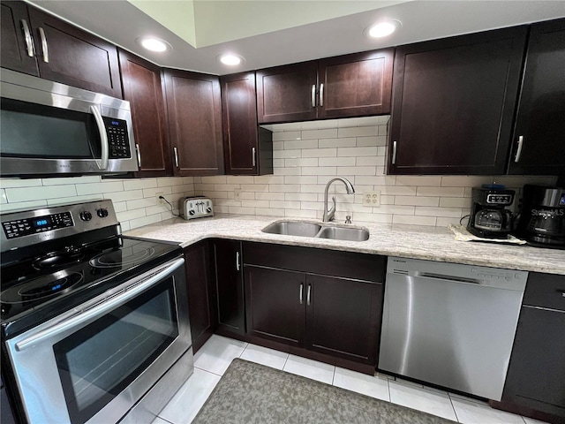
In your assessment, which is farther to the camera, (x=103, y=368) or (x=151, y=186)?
(x=151, y=186)

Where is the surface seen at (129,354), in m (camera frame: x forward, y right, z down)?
(1.19, -0.77, 0.72)

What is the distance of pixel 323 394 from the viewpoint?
4.86 ft

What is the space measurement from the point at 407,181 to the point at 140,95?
2008 mm

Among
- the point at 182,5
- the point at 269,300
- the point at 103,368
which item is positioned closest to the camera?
the point at 103,368

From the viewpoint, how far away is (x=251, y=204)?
7.77 feet

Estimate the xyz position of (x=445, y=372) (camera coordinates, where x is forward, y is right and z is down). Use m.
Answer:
(1.43, 0.98, 0.96)

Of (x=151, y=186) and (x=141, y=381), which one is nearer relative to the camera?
(x=141, y=381)

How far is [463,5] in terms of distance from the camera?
1.12 meters

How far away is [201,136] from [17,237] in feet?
3.99

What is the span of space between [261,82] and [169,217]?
4.70ft

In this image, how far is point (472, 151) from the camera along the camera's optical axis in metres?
1.43

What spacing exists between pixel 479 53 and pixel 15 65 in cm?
228

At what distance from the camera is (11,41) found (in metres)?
0.99

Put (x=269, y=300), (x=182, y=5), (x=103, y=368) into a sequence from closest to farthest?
1. (x=103, y=368)
2. (x=182, y=5)
3. (x=269, y=300)

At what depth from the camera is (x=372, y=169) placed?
1946mm

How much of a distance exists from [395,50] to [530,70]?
71cm

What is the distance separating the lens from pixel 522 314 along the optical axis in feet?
4.04

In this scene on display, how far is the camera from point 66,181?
1.45 m

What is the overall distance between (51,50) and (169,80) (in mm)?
687

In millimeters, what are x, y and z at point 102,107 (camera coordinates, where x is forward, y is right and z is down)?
(1271, -962, -560)

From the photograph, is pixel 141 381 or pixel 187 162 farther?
pixel 187 162

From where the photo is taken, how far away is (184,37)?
1.36 meters
